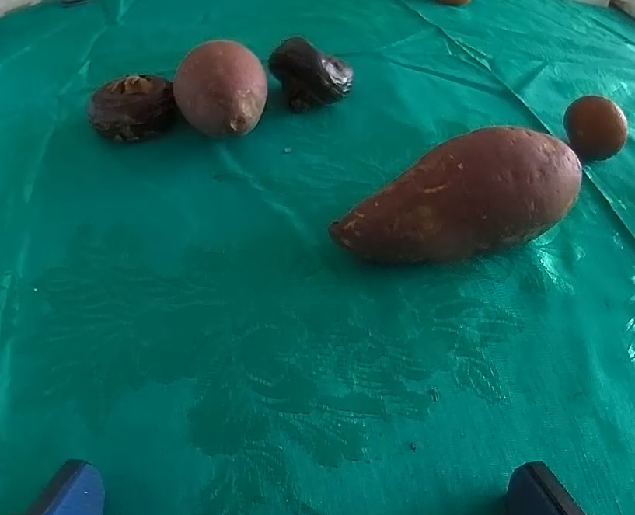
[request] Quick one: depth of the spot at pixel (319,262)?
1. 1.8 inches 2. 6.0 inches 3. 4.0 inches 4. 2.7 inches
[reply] 2
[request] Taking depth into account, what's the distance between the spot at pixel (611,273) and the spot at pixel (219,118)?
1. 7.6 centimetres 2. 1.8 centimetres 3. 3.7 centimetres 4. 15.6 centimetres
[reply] 4
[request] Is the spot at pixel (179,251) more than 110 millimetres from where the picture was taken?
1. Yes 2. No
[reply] 1
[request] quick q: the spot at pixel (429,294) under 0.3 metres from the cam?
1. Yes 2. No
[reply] 1
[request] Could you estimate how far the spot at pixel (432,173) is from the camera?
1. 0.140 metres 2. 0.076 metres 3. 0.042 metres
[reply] 1
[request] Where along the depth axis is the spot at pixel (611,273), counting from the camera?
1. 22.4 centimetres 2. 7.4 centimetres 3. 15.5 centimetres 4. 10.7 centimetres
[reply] 3
